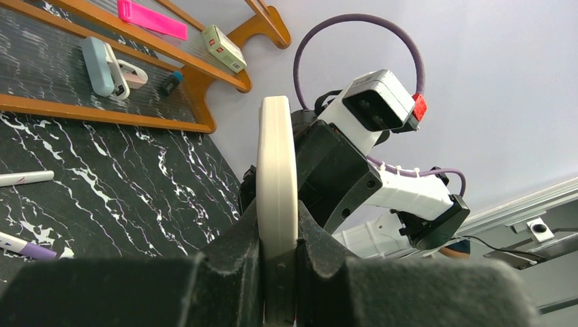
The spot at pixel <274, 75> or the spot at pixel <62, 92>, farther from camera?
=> the spot at pixel <274, 75>
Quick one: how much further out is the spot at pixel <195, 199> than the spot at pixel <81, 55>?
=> 11.9cm
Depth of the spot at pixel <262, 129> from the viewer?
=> 10.7cm
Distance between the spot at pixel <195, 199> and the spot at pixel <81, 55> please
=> 32.0cm
